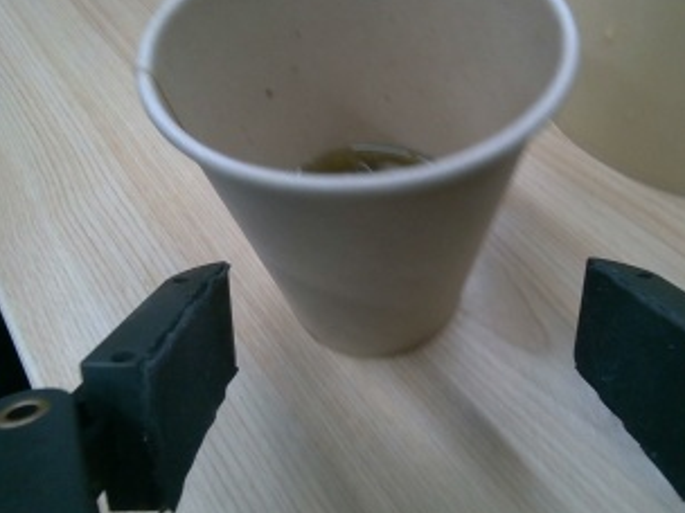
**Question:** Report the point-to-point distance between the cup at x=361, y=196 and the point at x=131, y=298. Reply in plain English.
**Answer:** Between the cup at x=361, y=196 and the point at x=131, y=298, the distance is 115 mm.

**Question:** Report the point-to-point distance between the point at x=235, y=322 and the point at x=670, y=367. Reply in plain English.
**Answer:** Between the point at x=235, y=322 and the point at x=670, y=367, the distance is 111 mm.

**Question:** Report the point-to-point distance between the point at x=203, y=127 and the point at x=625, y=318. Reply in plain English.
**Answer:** Between the point at x=203, y=127 and the point at x=625, y=318, the distance is 86 mm.

